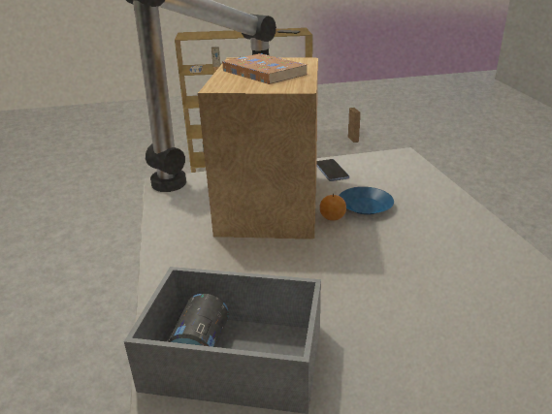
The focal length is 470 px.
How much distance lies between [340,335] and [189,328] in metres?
0.29

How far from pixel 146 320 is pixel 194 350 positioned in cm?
12.7

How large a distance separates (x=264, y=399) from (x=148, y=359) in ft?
0.66

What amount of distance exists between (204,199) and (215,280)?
0.54 m

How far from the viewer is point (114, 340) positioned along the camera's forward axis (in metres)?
2.24

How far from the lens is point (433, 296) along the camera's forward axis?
101.9 cm

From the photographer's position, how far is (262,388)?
770mm

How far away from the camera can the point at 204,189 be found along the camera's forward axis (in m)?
1.49

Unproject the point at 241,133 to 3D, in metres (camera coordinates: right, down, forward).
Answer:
(-0.081, -0.172, 1.095)

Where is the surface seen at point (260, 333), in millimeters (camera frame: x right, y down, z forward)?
(-30, 249, 939)

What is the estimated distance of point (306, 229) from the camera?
3.975ft

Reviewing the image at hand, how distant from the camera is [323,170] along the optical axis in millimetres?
1564

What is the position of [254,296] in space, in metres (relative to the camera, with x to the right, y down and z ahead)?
(-0.042, 0.175, 0.929)

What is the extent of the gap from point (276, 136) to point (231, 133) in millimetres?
105

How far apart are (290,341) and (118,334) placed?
1600mm

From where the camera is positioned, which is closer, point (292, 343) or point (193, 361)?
point (193, 361)

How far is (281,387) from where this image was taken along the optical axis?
760 millimetres

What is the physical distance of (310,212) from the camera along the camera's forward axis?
118.6 centimetres

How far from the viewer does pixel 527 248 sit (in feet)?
3.80
